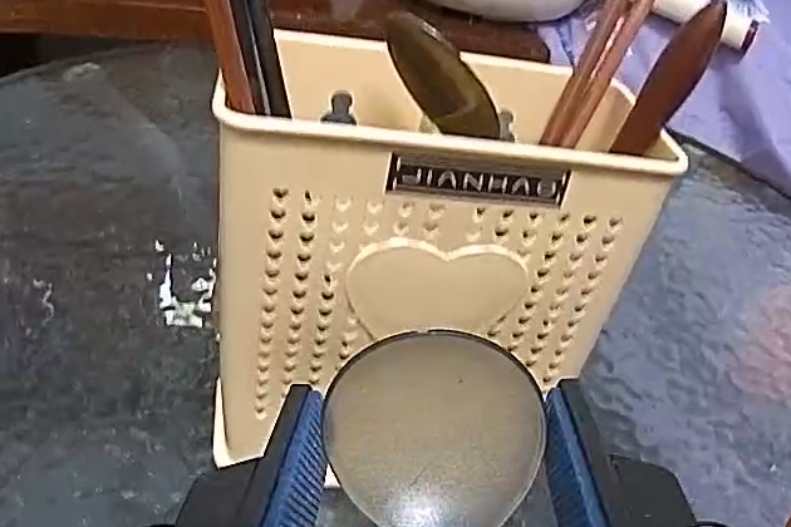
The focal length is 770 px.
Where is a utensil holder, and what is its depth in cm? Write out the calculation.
Position in the image: (374, 227)
Opposite edges: (218, 247), (644, 240)
Apparent span = sqrt((644 - 218)**2 + (247 - 240)**2) = 426 px
Actual span ~ 13.3 cm
Distance from the camera = focal length * actual span / apparent span = 770 * 13.3 / 426 = 24.0 cm
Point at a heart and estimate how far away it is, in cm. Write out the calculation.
Position in the image: (402, 285)
Opposite edges: (344, 290), (527, 281)
Apparent span = sqrt((527 - 344)**2 + (290 - 281)**2) = 183 px
Actual span ~ 5.8 cm
Distance from the camera = focal length * actual span / apparent span = 770 * 5.8 / 183 = 24.4 cm
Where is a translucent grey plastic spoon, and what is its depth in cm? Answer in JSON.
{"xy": [430, 420], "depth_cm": 13.0}
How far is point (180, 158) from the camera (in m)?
0.48
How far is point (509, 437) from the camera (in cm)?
12.5
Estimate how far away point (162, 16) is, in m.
0.71
